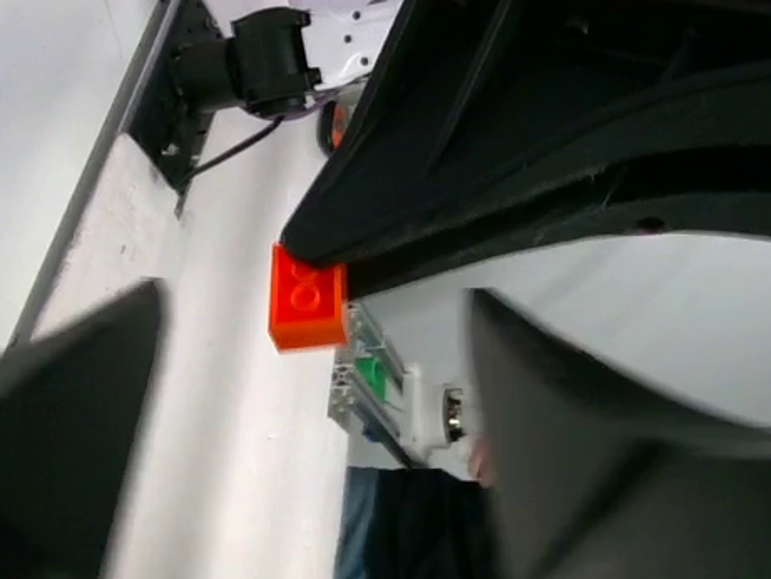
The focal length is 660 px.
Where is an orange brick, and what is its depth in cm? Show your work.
Pixel: (306, 298)
Opposite edges: (270, 298), (347, 298)
Span in the image = 347 − 270 = 77 px
Real span ≈ 1.7 cm
Distance = focal length × real span ÷ span in the image = 660 × 1.7 ÷ 77 = 14.6 cm
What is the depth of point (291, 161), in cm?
85.9
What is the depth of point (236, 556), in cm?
62.8
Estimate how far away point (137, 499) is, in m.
0.509
